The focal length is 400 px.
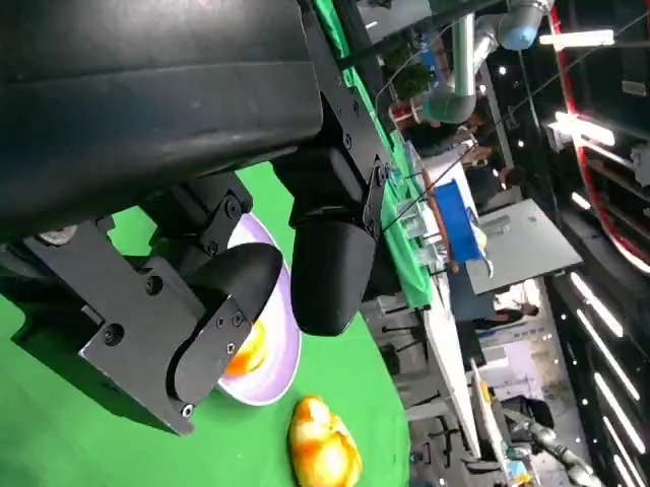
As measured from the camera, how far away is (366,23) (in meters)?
1.682

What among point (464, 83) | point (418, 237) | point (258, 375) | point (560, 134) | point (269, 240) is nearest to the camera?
point (258, 375)

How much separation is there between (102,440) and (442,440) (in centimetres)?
385.0

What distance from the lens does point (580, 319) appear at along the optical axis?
519.8cm

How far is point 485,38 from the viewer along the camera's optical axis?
5.383 ft

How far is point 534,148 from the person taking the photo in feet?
19.794

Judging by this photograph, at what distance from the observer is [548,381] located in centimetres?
526.1

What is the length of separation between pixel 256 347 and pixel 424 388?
2.667m

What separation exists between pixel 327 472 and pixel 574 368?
6.033 meters

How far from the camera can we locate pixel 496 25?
1.624m

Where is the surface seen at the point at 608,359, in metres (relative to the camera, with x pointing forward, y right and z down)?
(4.870, 3.427, 1.420)

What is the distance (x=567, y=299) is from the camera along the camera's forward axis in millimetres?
5283

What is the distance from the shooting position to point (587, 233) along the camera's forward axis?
5.675 meters

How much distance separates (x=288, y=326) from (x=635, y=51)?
17.727 ft

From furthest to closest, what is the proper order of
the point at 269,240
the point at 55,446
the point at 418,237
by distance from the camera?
the point at 418,237 > the point at 269,240 > the point at 55,446

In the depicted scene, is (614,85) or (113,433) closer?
(113,433)

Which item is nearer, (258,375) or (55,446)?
(55,446)

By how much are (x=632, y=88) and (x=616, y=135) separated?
55.7 centimetres

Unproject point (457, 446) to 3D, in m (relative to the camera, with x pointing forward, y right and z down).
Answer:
(3.462, 1.108, 1.771)

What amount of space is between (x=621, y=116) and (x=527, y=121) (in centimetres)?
138.7

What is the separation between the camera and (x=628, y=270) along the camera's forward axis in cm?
487.0

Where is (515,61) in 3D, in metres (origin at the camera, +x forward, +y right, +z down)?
(5.631, 2.627, -2.625)

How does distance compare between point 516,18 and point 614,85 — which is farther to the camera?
point 614,85
